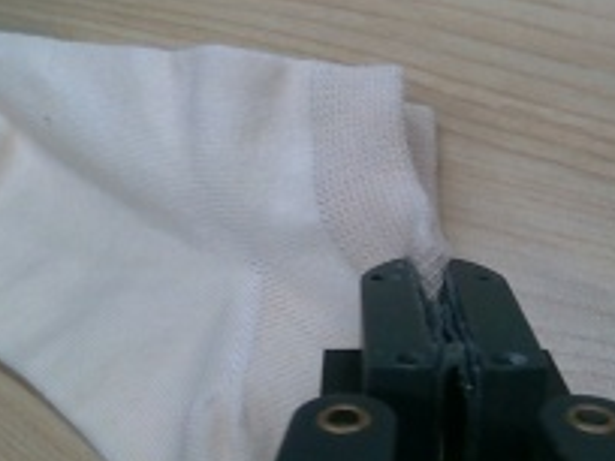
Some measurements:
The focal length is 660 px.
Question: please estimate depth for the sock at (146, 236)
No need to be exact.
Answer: Roughly 156 mm.

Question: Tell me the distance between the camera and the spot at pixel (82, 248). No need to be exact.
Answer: Roughly 165 mm.

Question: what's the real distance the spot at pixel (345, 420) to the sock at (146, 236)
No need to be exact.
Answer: Roughly 98 mm.

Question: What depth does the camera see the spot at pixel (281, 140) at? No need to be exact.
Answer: Roughly 134 mm.

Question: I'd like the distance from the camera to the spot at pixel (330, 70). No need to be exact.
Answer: Roughly 128 mm.

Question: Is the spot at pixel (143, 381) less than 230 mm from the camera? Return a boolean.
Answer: True

